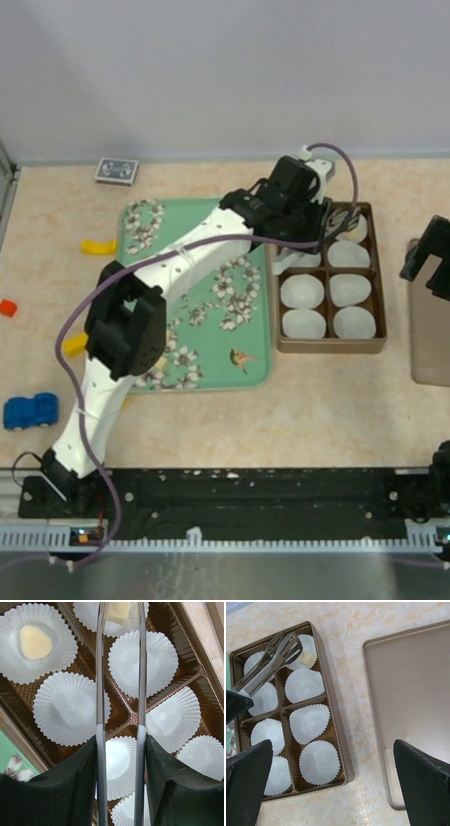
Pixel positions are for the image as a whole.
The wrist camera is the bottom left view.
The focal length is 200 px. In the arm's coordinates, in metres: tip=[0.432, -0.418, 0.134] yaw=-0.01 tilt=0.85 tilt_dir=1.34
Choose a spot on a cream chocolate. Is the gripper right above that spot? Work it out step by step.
Cream chocolate: pixel (118, 610)
Spot straight below the gripper: (106, 729)
Error right in the picture ≈ 0.016 m
Error up in the picture ≈ 0.131 m
Picture right, in the arm's axes = (cos(yaw), sin(yaw)) = (cos(-0.01), sin(-0.01)) = (1.000, -0.010)
Picture up, in the arm's axes = (-sin(yaw), cos(yaw)) = (0.010, 1.000)
Move = error right × picture right + error up × picture up = 0.016 × (1.000, -0.010) + 0.131 × (0.010, 1.000) = (0.017, 0.131) m
Target = tip + move = (0.432, -0.418) + (0.017, 0.131) = (0.449, -0.287) m
Distance to move = √(0.017² + 0.131²) = 0.132 m
Lined up (within 0.02 m)? 0.132 ≥ 0.02, so no
